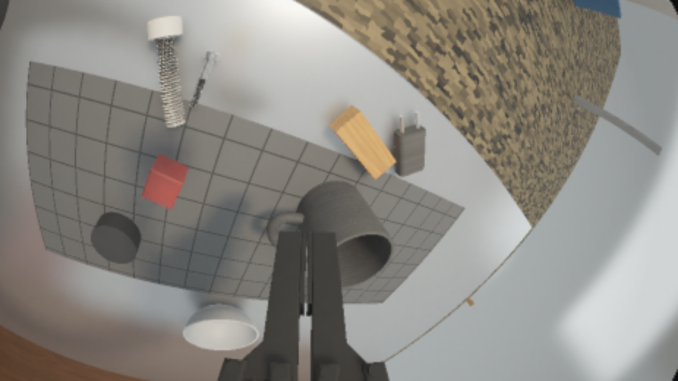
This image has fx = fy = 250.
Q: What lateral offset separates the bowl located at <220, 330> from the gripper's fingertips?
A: My estimate is 14.0 cm to the left.
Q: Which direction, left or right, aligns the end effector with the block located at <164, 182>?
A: Left, that's it.
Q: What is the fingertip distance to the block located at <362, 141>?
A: It's 12.5 cm.
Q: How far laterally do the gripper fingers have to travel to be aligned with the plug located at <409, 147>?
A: Estimate: 9.6 cm to the right.
